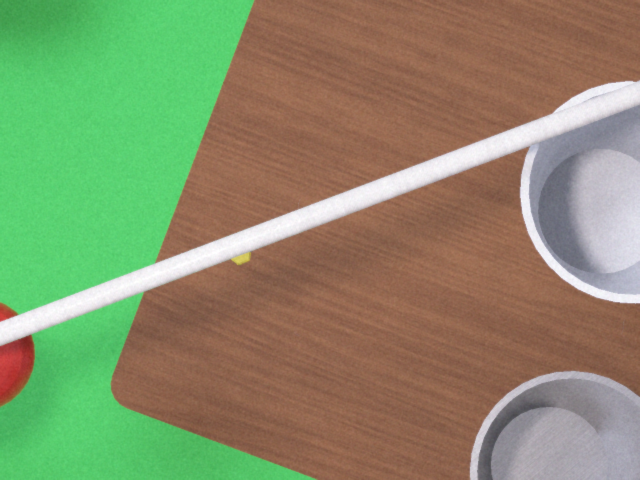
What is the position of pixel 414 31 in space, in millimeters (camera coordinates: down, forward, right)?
(-96, 908, 44)

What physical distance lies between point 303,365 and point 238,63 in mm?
142

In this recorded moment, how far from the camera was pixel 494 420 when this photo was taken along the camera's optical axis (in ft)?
2.670

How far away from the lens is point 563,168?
2.594 ft

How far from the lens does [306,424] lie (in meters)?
0.895

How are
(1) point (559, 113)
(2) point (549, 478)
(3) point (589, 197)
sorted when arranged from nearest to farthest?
(1) point (559, 113) → (3) point (589, 197) → (2) point (549, 478)

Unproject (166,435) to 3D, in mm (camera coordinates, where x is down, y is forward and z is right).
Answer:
(89, 895, -70)

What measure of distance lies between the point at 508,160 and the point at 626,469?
0.151 m

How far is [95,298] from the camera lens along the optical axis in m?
0.680

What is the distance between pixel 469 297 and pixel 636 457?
109 mm

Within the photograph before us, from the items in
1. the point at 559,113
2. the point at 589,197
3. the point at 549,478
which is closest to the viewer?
the point at 559,113

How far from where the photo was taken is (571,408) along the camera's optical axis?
884mm

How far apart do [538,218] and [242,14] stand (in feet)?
0.652

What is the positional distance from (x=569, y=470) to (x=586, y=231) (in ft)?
0.483

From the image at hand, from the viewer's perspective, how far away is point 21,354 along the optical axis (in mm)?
721

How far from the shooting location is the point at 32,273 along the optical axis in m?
0.901

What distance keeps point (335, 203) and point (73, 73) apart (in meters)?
0.263

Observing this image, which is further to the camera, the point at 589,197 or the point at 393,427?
the point at 393,427

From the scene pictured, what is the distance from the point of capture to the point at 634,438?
0.841m

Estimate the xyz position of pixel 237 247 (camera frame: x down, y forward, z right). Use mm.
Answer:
(3, 681, -29)

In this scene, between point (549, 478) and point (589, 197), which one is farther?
point (549, 478)

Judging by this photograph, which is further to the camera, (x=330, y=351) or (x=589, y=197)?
(x=330, y=351)

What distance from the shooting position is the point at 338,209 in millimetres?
682
